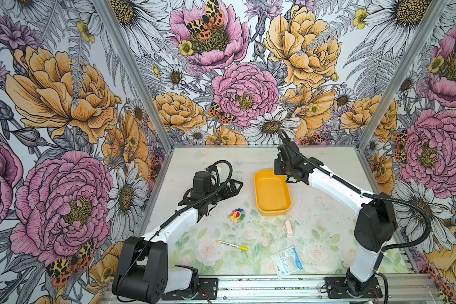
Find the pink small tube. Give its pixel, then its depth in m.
(288, 228), 0.881 m
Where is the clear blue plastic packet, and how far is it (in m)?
(286, 261), 0.812 m
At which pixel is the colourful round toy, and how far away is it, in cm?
(237, 215), 93.1 cm
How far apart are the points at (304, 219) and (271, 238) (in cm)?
18.0
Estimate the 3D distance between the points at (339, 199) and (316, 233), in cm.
40.7
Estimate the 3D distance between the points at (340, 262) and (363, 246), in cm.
35.8
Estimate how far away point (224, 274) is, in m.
0.788
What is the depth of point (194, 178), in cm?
67.7
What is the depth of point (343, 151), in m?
1.233
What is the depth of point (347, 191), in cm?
53.3
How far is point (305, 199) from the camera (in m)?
1.005
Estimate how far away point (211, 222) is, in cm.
93.2
